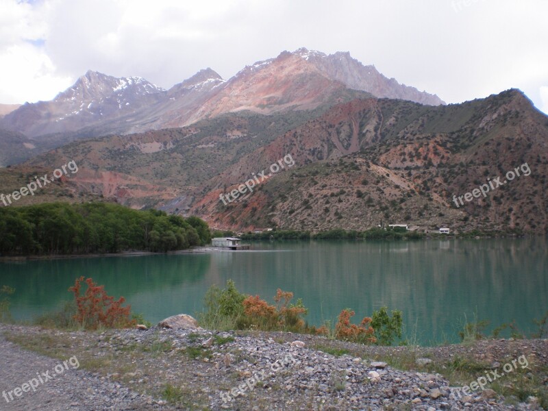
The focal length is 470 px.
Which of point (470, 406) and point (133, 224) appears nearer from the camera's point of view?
point (470, 406)

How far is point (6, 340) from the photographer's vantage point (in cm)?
973

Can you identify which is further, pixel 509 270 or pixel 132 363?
pixel 509 270

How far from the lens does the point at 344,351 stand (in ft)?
28.6

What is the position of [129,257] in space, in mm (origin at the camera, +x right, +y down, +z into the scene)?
(-18805, 6834, 60969)

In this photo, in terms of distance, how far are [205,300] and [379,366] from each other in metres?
8.42

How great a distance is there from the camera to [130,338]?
9188 mm

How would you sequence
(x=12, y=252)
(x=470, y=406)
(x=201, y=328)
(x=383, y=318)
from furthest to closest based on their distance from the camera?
(x=12, y=252), (x=383, y=318), (x=201, y=328), (x=470, y=406)

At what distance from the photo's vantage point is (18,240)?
51281mm

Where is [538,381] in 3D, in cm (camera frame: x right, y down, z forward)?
(429, 286, 759)

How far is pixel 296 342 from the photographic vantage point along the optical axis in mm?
9008

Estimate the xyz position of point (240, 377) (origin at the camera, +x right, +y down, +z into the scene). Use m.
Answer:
(-0.51, 2.60, 7.07)

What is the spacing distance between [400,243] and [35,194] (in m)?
56.0

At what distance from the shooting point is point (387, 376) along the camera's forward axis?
272 inches

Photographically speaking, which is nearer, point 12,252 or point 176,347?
point 176,347

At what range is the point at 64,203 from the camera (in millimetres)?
60031

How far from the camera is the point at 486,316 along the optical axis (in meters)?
22.5

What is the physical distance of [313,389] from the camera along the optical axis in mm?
6590

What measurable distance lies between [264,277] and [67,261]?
2748 centimetres

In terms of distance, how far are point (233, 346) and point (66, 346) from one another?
3369 millimetres

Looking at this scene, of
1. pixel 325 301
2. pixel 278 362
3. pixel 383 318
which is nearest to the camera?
pixel 278 362

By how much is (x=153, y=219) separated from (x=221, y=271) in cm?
2811

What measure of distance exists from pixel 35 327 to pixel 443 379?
371 inches
